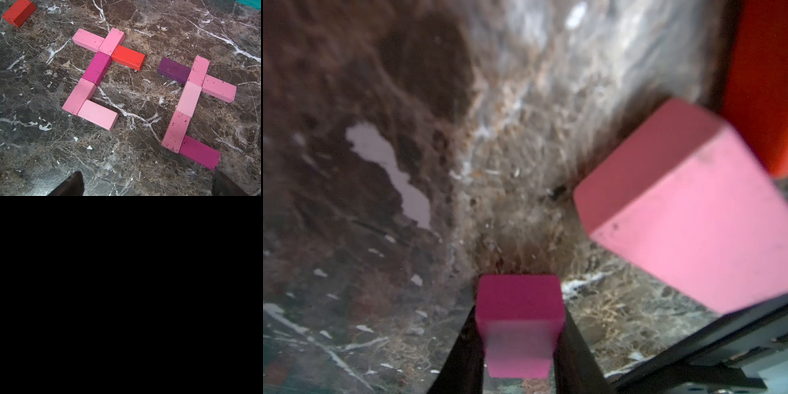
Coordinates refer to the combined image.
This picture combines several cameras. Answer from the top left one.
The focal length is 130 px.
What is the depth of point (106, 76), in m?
0.25
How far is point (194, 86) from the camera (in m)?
0.24
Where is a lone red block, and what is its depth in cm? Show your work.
Pixel: (18, 12)
Edges: (9, 23), (30, 1)
Span in the image = sqrt((30 - 9)**2 + (23 - 1)**2) = 30 px
Actual span ~ 6.4 cm
Depth = focal length * actual span / span in the image = 130 * 6.4 / 30 = 27.7 cm
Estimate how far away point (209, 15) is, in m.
0.32
